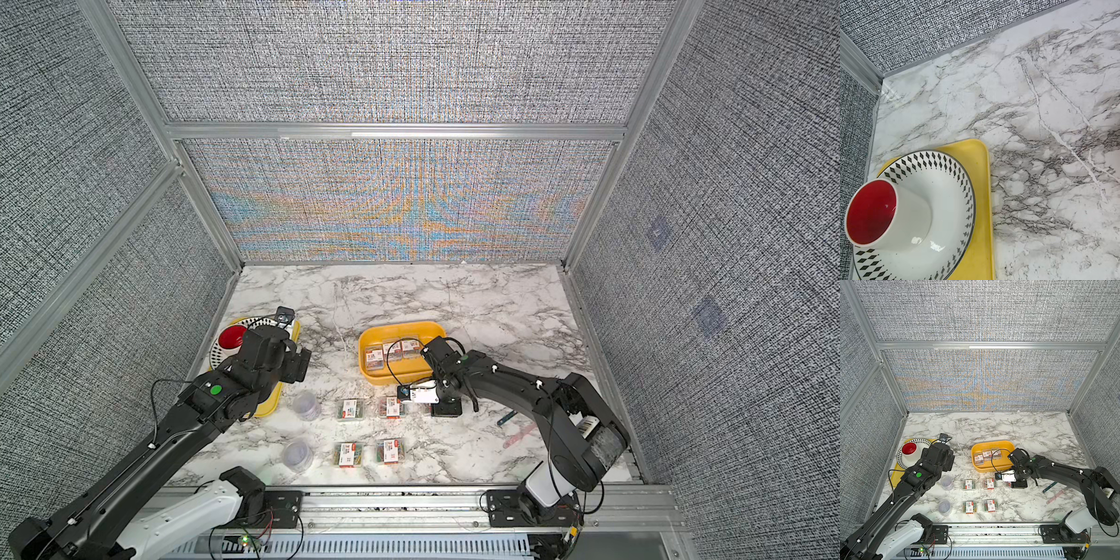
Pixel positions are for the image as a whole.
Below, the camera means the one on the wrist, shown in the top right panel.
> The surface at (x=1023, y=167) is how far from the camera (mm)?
330 mm
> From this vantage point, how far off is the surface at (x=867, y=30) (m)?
0.530 m
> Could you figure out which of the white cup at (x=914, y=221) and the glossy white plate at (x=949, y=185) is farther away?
the glossy white plate
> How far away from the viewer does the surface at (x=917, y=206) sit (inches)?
12.1 in
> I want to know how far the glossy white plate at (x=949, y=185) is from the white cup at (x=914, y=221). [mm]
72 mm
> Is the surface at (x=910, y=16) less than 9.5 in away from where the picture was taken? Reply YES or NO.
NO
